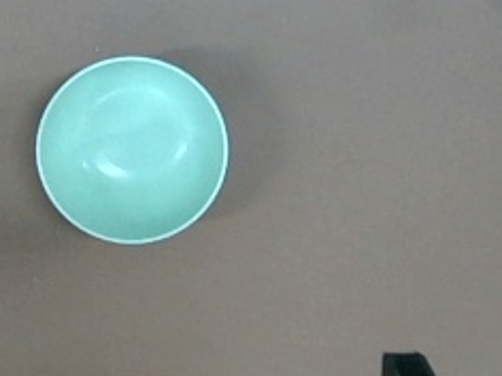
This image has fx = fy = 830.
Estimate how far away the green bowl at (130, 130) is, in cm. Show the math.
Physical size ≈ 13.4 cm
Edge pixels: (37, 150), (226, 150)
Size in pixels = 226 − 37 = 189 px
Depth = focal length × physical size / size in pixels = 830 × 13.4 / 189 = 58.8 cm
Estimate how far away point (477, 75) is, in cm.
61.8
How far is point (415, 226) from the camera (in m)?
0.630
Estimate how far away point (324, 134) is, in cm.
62.2
